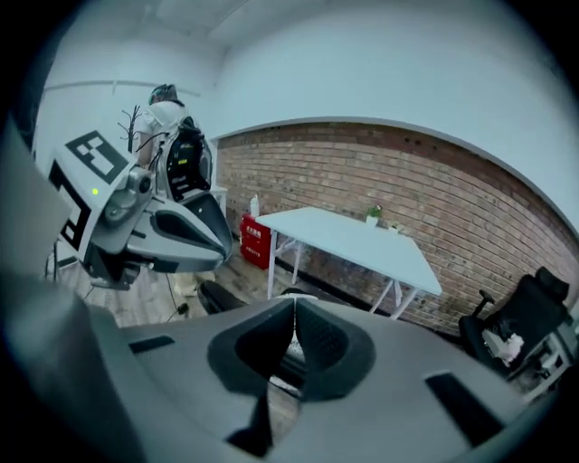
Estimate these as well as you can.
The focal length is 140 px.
[request] Camera distance of the desk at pixel (353, 240)?
1. 23.1 inches 2. 36.2 inches 3. 14.7 inches 4. 56.8 inches
[reply] 1. 23.1 inches
[request] what depth is the point at (361, 252) at
1. 34.7 inches 2. 19.0 inches
[reply] 2. 19.0 inches
[request] Less than 100 inches from the camera: is that where the point at (325, 289) is?
1. Yes 2. No
[reply] 1. Yes
[request] The point at (325, 289) from the desk at pixel (353, 240), distance?
1. 4.5 inches 2. 34.0 inches 3. 8.8 inches 4. 17.3 inches
[reply] 2. 34.0 inches
[request] how far apart the point at (241, 193) and the point at (195, 251)
1. 32.7 inches 2. 64.9 inches
[reply] 2. 64.9 inches
[request] Compute the depth of the point at (344, 247) in camera coordinates.
1. 19.9 inches 2. 31.9 inches
[reply] 1. 19.9 inches
[request] In this picture, how far from the camera is the point at (195, 251)?
1. 4.9 inches 2. 3.0 inches
[reply] 1. 4.9 inches
